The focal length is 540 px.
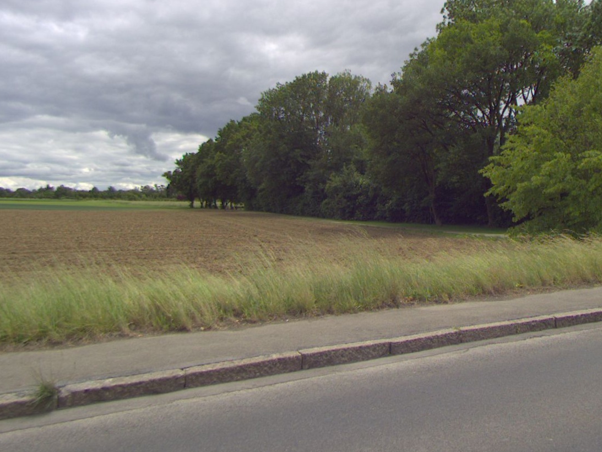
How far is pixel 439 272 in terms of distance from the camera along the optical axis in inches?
340

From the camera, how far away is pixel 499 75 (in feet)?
140

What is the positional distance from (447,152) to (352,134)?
34754 millimetres

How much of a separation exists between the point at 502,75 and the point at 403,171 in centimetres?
1569

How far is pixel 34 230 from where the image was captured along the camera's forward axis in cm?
4218

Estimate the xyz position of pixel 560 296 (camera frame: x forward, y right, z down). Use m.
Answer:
(7.87, 3.92, 1.04)

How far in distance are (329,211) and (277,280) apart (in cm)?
6715

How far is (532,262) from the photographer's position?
9.31 meters

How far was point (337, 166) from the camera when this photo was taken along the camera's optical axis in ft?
252

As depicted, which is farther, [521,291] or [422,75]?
[422,75]

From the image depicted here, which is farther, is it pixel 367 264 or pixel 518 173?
pixel 518 173

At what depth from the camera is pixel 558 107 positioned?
20193 millimetres

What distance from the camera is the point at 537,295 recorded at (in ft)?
26.8

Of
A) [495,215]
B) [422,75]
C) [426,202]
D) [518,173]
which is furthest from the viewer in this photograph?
[426,202]

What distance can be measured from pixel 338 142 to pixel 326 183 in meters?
7.85

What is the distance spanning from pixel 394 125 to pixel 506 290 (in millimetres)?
45798

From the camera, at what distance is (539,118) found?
2069cm

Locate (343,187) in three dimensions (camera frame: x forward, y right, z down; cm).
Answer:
(6971, 561, -479)

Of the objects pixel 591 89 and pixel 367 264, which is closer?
pixel 367 264

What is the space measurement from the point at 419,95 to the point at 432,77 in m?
1.84

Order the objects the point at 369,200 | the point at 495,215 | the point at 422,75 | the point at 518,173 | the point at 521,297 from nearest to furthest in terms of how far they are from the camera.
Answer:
the point at 521,297 → the point at 518,173 → the point at 422,75 → the point at 495,215 → the point at 369,200

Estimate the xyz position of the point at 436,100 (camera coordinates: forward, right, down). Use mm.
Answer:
(48669, 12601, -11147)

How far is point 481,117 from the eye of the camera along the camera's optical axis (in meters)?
52.3
